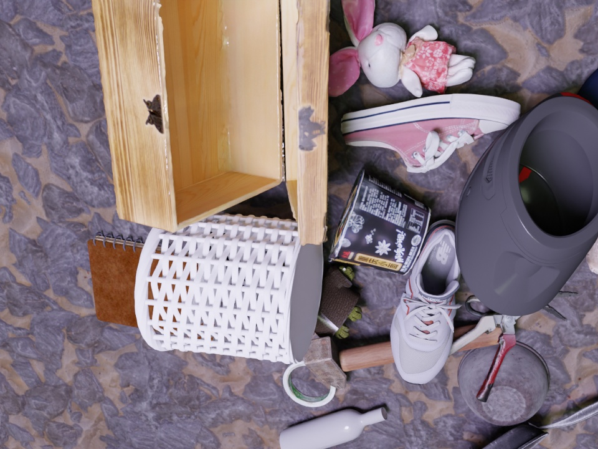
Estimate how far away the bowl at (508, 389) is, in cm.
88.9
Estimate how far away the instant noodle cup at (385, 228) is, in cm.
79.8
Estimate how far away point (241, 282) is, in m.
0.879
